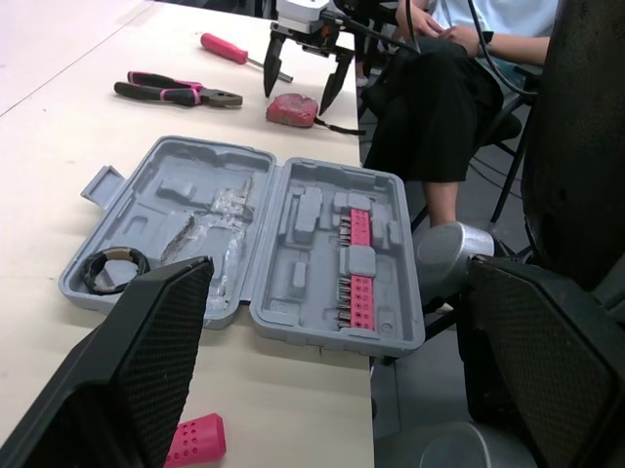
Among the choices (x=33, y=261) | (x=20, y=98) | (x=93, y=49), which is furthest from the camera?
(x=93, y=49)

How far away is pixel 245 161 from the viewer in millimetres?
386

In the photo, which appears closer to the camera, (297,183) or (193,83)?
(297,183)

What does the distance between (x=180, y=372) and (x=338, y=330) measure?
0.201 metres

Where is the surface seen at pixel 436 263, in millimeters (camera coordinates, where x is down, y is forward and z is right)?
(34, 439, 144)

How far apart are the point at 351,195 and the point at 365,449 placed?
0.212 metres

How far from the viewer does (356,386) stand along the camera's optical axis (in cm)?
25.0

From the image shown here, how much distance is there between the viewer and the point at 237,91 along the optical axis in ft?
1.733

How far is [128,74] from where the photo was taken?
1.620 feet

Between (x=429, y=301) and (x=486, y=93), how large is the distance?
2.617ft

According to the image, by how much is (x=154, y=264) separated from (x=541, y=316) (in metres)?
0.264

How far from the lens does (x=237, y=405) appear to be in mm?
232

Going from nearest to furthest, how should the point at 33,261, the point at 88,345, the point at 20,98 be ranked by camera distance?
1. the point at 88,345
2. the point at 33,261
3. the point at 20,98

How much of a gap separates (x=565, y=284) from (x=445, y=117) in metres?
0.935

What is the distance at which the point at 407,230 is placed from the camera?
335mm

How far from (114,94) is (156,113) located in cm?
7.0

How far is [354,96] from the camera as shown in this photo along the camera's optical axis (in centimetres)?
57.0

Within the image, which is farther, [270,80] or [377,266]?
[270,80]

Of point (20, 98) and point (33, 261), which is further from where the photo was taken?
point (20, 98)

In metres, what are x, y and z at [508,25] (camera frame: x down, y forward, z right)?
(-0.640, 1.161, 0.608)

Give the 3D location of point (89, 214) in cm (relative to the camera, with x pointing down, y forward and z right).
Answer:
(-1.7, 32.5, -18.8)

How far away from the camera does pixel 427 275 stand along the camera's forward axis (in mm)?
446

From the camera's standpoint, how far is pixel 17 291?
0.264 m
